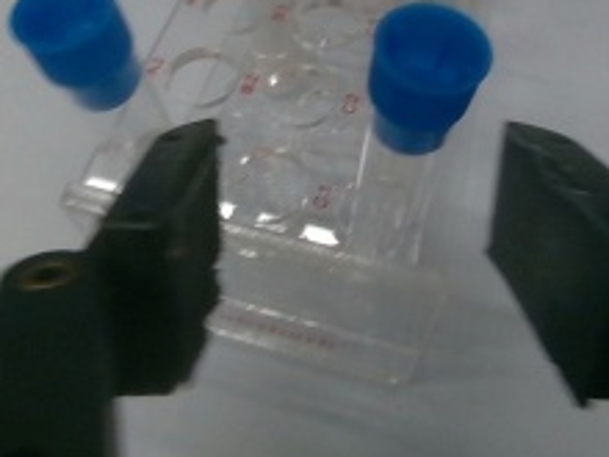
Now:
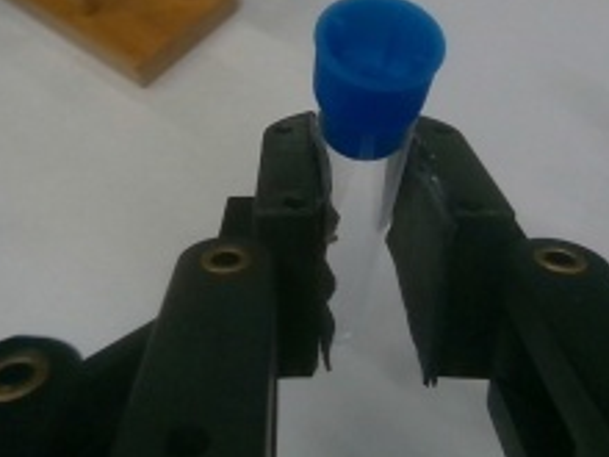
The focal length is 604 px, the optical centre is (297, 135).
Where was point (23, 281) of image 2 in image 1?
out of view
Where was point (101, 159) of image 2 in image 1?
out of view
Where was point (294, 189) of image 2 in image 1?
on the gripper
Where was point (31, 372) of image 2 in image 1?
on the gripper
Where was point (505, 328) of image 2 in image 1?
on the gripper
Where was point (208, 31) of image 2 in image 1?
out of view
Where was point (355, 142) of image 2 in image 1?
on the gripper
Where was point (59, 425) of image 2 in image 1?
on the gripper
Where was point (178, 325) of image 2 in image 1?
on the gripper
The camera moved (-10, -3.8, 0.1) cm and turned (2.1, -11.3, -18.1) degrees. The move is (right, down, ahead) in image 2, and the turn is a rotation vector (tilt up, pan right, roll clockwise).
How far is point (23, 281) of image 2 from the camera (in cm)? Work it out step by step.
In image 1: out of view, so can't triangulate
Estimated depth ≈ 21.6 cm
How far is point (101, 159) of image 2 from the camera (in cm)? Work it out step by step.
In image 1: out of view, so can't triangulate
Estimated depth ≈ 24.7 cm
